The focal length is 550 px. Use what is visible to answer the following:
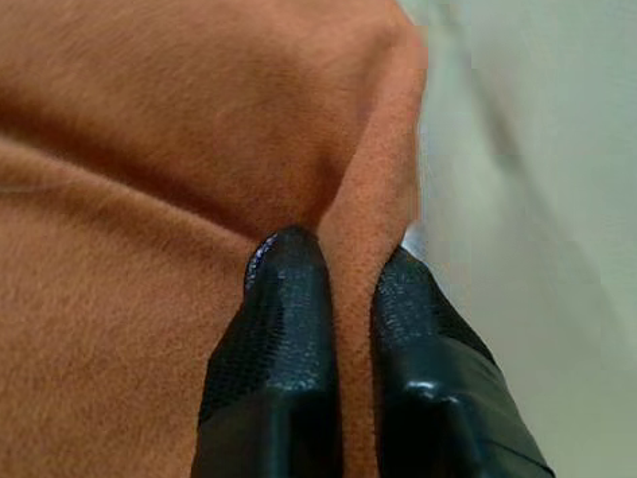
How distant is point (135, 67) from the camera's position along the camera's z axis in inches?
3.57

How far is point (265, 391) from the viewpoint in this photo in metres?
0.06

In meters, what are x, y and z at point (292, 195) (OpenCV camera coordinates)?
(-0.005, -0.008, 0.100)

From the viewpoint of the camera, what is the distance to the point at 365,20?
103 mm

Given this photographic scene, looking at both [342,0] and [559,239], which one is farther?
[559,239]

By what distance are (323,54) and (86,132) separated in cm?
4.3

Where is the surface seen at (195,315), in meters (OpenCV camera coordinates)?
(-0.021, 0.013, 0.093)

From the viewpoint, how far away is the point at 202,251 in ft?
0.32

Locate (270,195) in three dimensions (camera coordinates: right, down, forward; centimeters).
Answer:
(-0.9, -0.8, 10.0)

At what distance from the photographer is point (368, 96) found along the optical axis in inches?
3.83

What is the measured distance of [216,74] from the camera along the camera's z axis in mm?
94

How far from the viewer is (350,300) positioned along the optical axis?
0.244ft

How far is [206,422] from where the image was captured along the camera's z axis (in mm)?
62

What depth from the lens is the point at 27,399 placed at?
0.251 feet

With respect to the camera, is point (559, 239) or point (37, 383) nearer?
point (37, 383)

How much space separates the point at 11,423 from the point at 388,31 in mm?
90

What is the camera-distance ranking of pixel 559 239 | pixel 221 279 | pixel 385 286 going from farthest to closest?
pixel 559 239
pixel 221 279
pixel 385 286

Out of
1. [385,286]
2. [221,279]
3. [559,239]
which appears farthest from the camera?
[559,239]

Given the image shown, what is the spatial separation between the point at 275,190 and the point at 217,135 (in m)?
0.01

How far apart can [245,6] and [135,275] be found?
0.05 m
